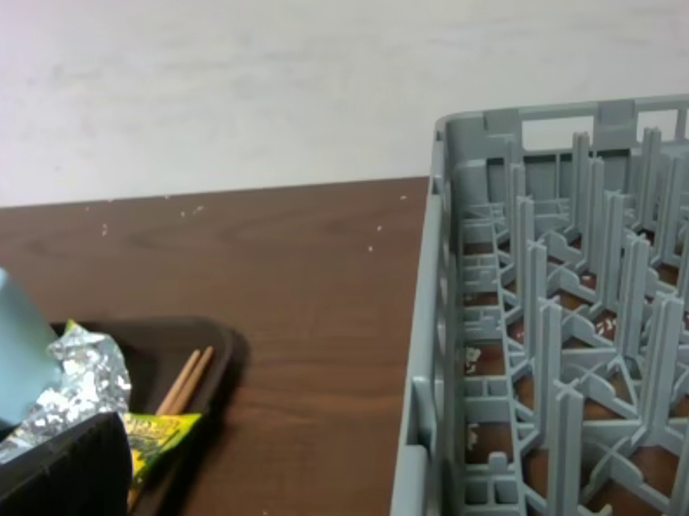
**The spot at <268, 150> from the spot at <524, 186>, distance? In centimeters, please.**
29.7 cm

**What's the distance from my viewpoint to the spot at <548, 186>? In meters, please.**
0.452 m

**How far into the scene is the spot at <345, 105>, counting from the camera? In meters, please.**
0.586 m

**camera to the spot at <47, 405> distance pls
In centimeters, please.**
35.7 cm

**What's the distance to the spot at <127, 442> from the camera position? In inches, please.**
3.6 in

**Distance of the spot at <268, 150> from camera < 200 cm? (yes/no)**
yes

